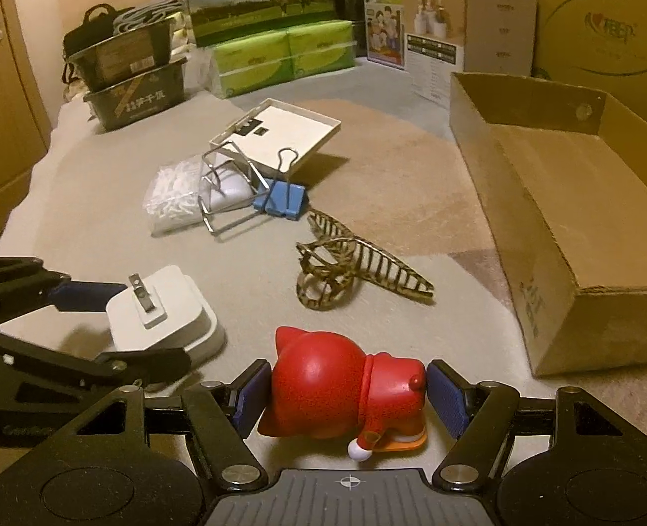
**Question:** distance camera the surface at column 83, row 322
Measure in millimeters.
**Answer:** about 235 millimeters

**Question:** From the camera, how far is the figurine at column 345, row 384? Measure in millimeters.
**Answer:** about 119 millimeters

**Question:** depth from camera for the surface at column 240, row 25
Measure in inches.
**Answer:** about 22 inches

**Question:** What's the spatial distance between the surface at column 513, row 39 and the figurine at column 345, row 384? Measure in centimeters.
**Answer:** about 48 centimeters

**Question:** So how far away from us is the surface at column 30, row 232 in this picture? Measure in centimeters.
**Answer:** about 35 centimeters

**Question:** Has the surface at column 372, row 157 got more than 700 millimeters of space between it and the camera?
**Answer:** no

